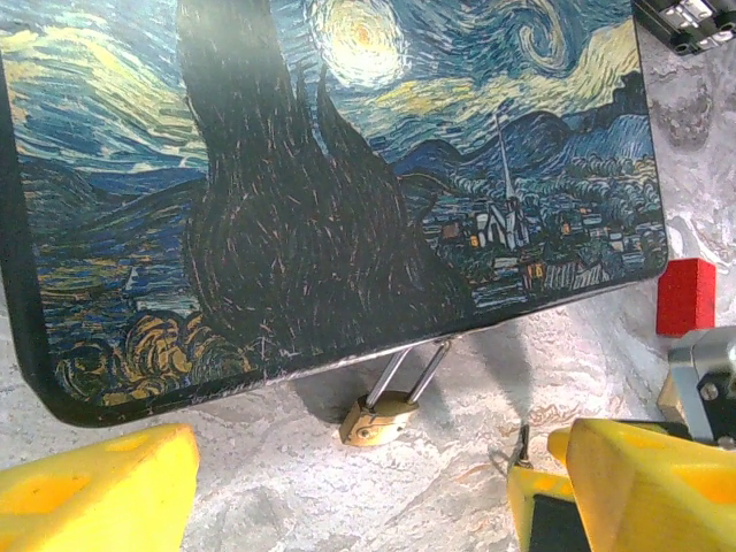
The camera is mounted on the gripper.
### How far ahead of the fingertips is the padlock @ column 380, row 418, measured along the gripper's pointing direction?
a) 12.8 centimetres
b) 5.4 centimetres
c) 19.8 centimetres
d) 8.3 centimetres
d

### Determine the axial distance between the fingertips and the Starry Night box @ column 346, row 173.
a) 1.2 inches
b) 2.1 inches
b

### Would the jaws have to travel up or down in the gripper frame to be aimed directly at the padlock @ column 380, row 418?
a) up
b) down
b

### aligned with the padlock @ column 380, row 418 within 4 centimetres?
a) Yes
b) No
b

